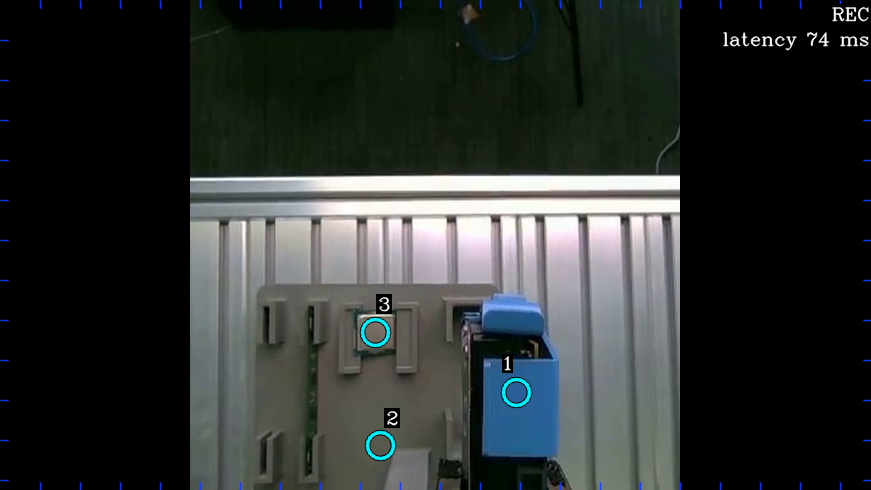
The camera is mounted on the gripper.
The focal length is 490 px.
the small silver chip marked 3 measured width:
3.2 cm
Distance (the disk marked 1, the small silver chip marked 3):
29.4 cm
